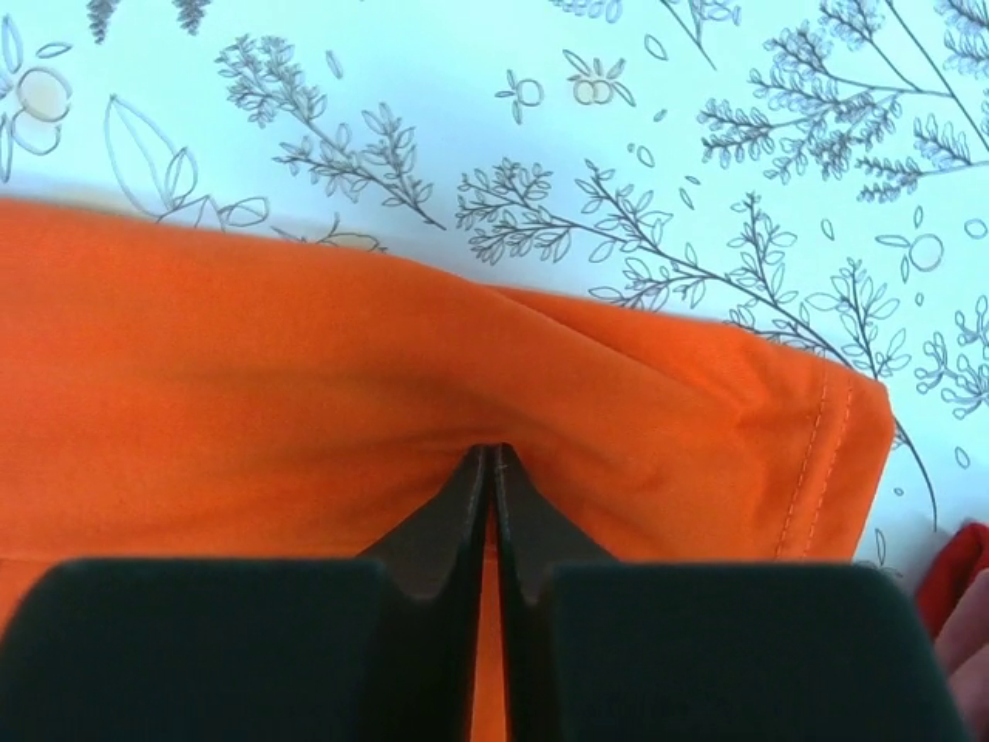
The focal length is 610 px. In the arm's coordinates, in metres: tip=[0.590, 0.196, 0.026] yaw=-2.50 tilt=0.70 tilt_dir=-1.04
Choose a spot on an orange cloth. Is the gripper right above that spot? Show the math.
Orange cloth: pixel (214, 393)
Where the gripper would land: (488, 450)
Error right in the image ≈ -0.062 m
Error up in the image ≈ 0.019 m
Image right, in the arm's axes = (cos(yaw), sin(yaw)) = (cos(-2.50), sin(-2.50)) = (-0.801, -0.598)
Image up, in the arm's axes = (-sin(yaw), cos(yaw)) = (0.598, -0.801)
Move = error right × image right + error up × image up = -0.062 × (-0.801, -0.598) + 0.019 × (0.598, -0.801) = (0.061, 0.022) m
Goal = tip + move = (0.590, 0.196) + (0.061, 0.022) = (0.651, 0.218) m
Distance to move = √(0.061² + 0.022²) = 0.065 m
Lined up (within 0.02 m)? 0.065 ≥ 0.02, so no
